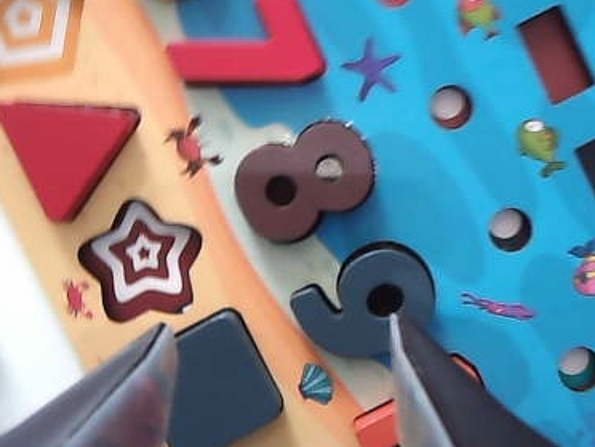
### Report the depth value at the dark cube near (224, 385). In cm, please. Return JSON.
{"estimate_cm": 21.7}

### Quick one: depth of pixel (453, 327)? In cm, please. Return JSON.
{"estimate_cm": 22.2}

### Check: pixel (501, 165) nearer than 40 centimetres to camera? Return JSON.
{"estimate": true}

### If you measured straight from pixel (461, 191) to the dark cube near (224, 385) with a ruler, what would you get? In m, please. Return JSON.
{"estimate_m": 0.092}

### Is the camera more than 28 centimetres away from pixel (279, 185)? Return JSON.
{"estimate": false}

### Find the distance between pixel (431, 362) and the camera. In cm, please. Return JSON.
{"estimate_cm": 10.0}

